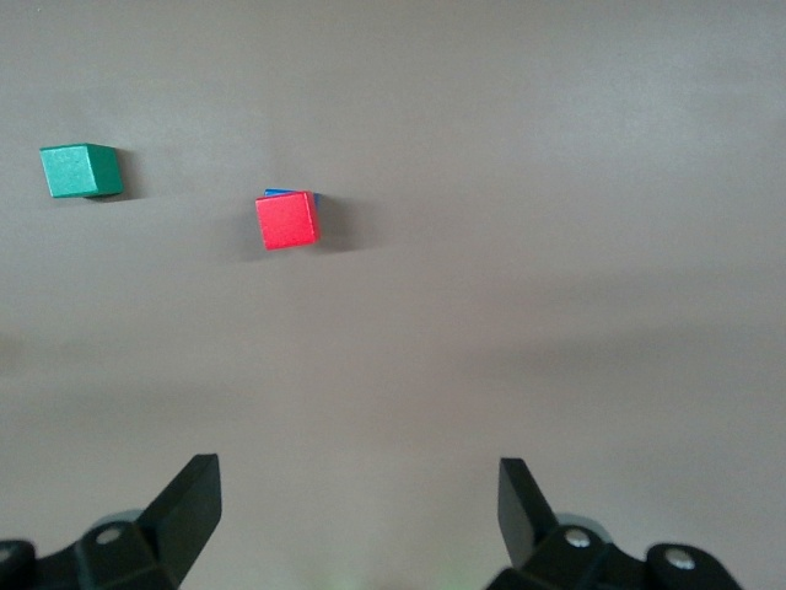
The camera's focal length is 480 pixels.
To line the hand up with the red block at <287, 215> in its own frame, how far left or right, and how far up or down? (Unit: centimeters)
8.9 centimeters left, 10.3 centimeters up
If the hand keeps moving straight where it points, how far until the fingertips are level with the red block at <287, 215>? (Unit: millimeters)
Roughly 302 millimeters
